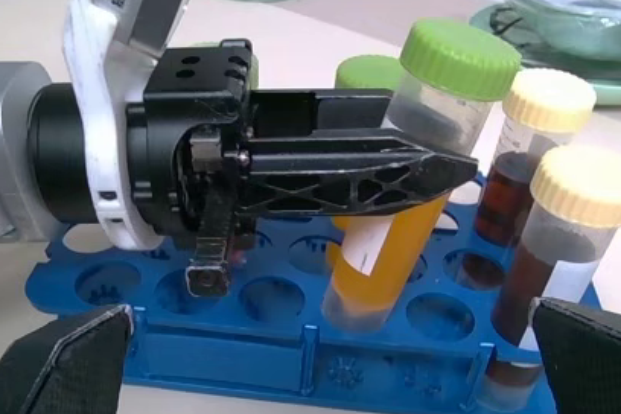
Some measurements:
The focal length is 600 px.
(1) Would you mind estimating how wide the green cap at (460,60) is (centimeters)?
Solution: Probably around 3 centimeters.
